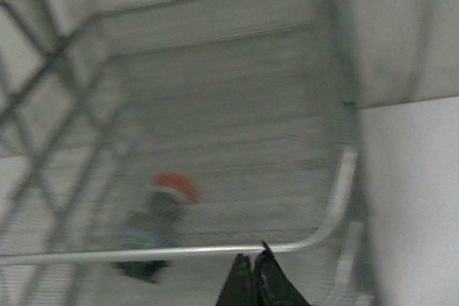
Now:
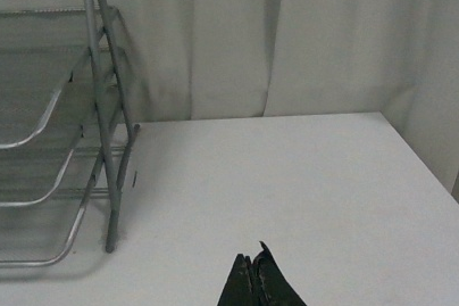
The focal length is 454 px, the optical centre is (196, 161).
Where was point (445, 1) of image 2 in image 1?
out of view
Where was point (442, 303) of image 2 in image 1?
out of view
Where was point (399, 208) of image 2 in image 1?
out of view
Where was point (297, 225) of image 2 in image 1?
out of view
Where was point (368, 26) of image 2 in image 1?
out of view
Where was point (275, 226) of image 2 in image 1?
out of view
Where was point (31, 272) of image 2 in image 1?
out of view
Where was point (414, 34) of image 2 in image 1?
out of view
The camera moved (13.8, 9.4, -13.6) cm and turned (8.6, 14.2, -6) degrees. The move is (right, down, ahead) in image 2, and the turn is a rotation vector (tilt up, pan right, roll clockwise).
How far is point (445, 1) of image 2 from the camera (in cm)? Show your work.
Same point in image 1: out of view, so can't triangulate
Depth ≈ 60.6 cm
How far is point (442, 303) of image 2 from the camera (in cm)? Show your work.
Same point in image 1: out of view, so can't triangulate
Depth ≈ 40.8 cm
